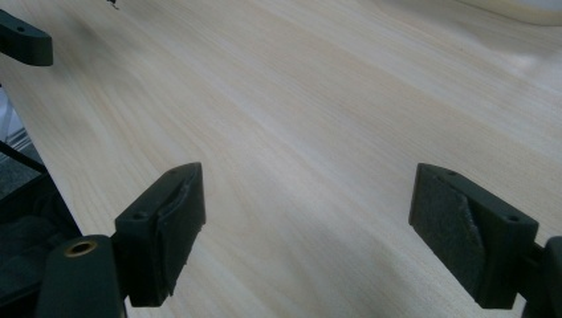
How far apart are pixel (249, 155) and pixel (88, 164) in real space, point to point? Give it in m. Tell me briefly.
The Euclidean distance from pixel (249, 155) to pixel (88, 164) measures 0.099m.
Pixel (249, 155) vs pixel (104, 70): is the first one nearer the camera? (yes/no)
yes
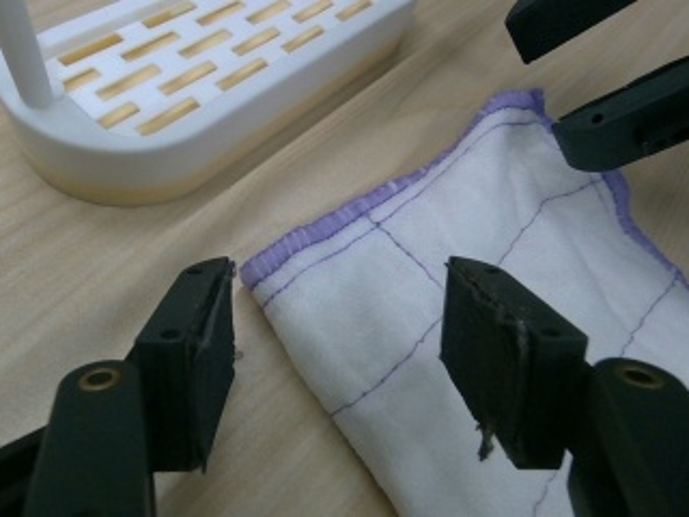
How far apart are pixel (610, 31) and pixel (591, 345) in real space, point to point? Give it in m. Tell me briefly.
The Euclidean distance from pixel (610, 31) to pixel (591, 345) measures 0.197m.
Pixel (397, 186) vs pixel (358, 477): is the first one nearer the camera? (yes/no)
no
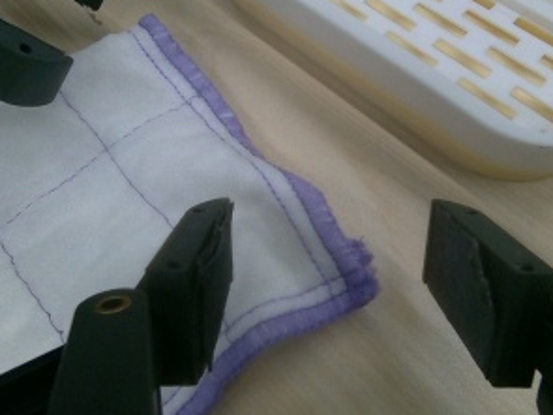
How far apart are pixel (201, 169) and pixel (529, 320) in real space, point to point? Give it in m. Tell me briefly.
The Euclidean distance from pixel (201, 169) to pixel (529, 320) measures 0.094m.
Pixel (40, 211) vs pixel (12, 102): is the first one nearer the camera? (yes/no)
no
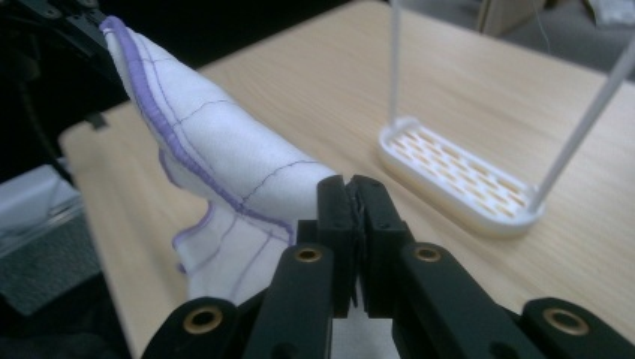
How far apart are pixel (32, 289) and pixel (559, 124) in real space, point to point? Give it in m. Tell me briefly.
The Euclidean distance from pixel (32, 289) to pixel (559, 124) measures 1.392m.
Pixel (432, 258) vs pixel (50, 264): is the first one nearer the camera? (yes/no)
yes
